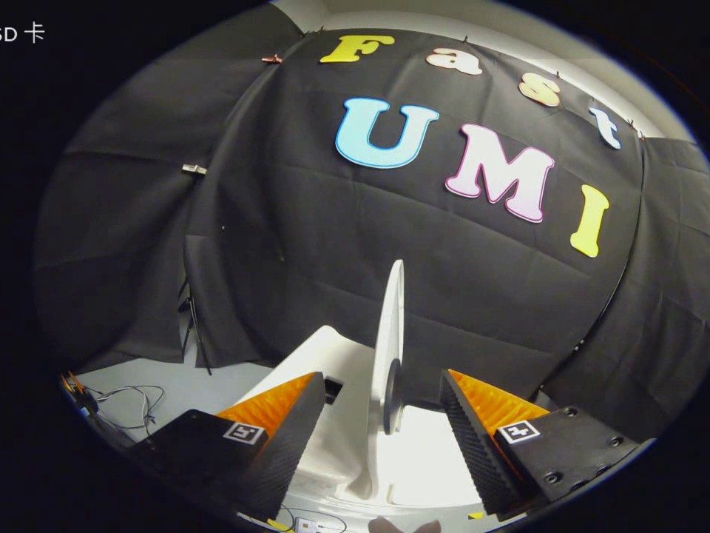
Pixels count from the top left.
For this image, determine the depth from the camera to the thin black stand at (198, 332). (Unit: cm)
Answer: 91.3
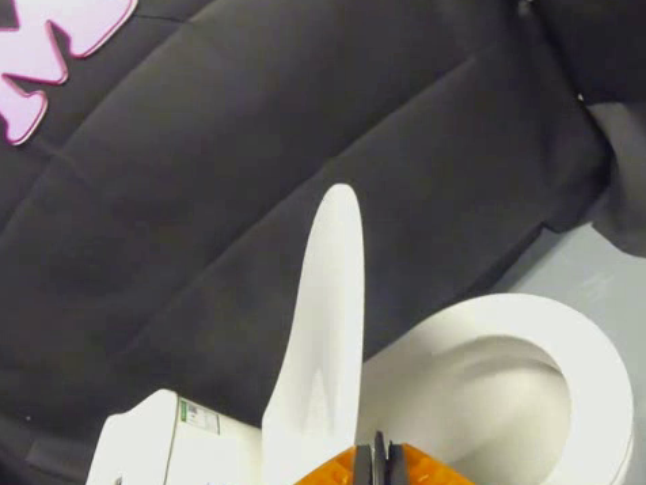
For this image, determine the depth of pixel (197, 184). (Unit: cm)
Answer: 73.8
